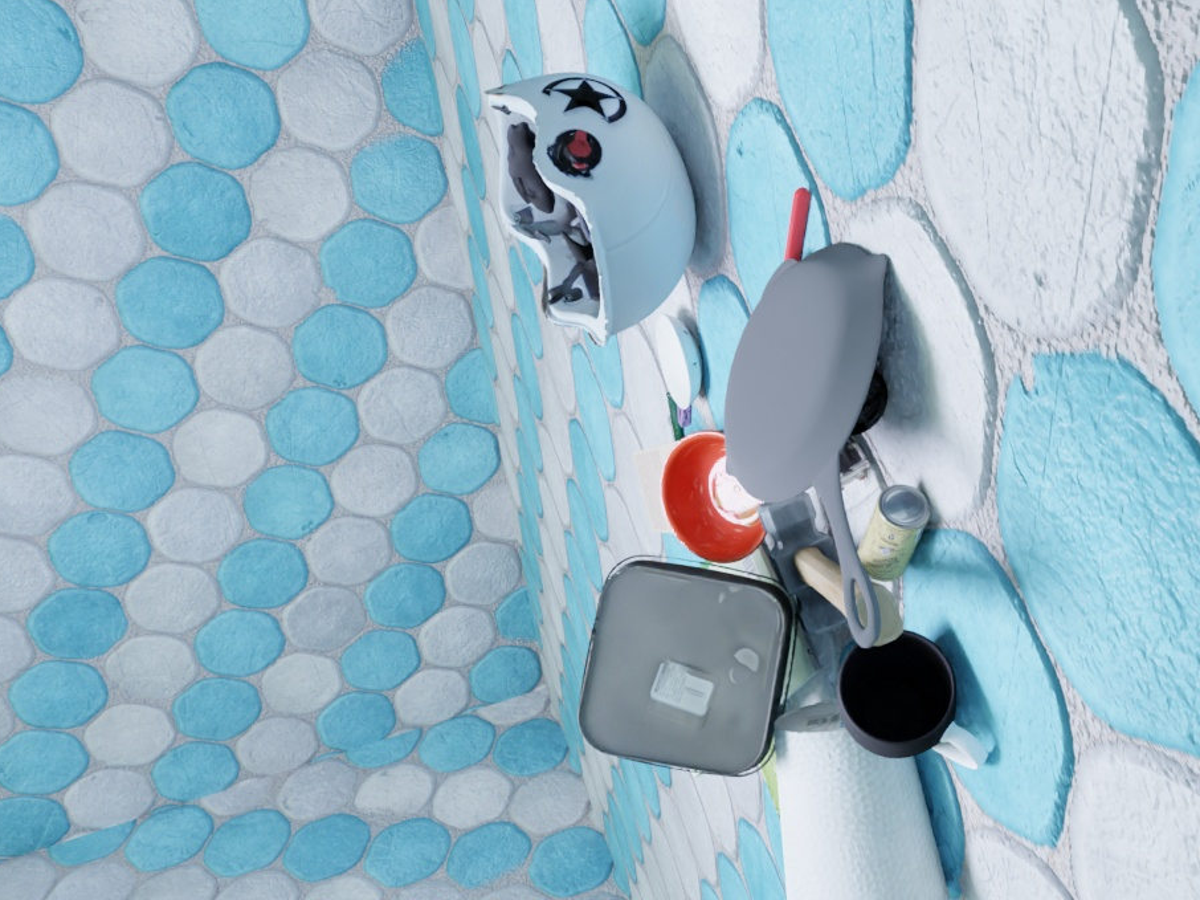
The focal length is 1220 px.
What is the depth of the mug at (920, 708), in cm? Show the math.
Edges: (846, 655), (984, 761)
Actual size ~ 12.7 cm
Size in the image = sqrt((984 - 846)**2 + (761 - 655)**2) = 174 px
Depth = focal length * actual size / size in the image = 1220 * 12.7 / 174 = 89.0 cm
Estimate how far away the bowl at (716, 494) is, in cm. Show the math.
Edges: (678, 440), (741, 559)
Actual size ~ 13.0 cm
Size in the image = sqrt((741 - 678)**2 + (559 - 440)**2) = 135 px
Depth = focal length * actual size / size in the image = 1220 * 13.0 / 135 = 117.5 cm
